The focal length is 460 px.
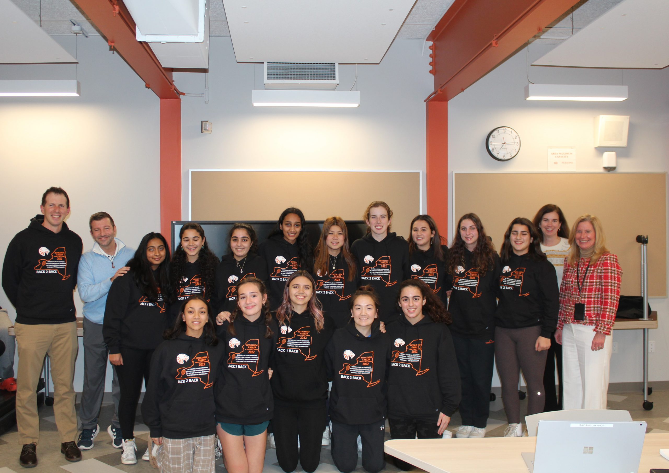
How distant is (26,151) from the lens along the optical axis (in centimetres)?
431

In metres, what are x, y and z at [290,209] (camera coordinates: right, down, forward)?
(-0.33, -0.20, 3.45)

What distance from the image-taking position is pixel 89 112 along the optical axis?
14.3 ft

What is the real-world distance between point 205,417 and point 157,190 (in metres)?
2.52

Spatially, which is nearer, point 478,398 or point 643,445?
point 643,445

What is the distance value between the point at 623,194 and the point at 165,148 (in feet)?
14.9

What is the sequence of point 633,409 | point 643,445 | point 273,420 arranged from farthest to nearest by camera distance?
point 633,409, point 273,420, point 643,445

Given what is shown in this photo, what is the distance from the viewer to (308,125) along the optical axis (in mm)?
4512

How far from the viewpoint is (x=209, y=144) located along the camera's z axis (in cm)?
445

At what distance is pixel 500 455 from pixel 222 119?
12.3ft

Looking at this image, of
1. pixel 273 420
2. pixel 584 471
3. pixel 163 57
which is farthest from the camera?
pixel 163 57

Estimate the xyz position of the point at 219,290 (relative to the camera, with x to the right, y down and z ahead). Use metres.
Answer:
(-0.82, 0.38, 3.28)

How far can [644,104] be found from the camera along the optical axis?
4.77 m

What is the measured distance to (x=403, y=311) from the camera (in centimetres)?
298

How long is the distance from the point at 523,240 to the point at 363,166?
1766mm

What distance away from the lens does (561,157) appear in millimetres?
4668

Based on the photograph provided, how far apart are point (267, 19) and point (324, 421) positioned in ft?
8.82

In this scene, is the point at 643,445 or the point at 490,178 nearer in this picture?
the point at 643,445

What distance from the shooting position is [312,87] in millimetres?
4141

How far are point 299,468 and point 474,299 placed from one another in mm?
1655

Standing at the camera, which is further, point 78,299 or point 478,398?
point 78,299

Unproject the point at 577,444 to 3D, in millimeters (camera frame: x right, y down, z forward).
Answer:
(752, 644, 1433)

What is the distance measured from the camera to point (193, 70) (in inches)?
173
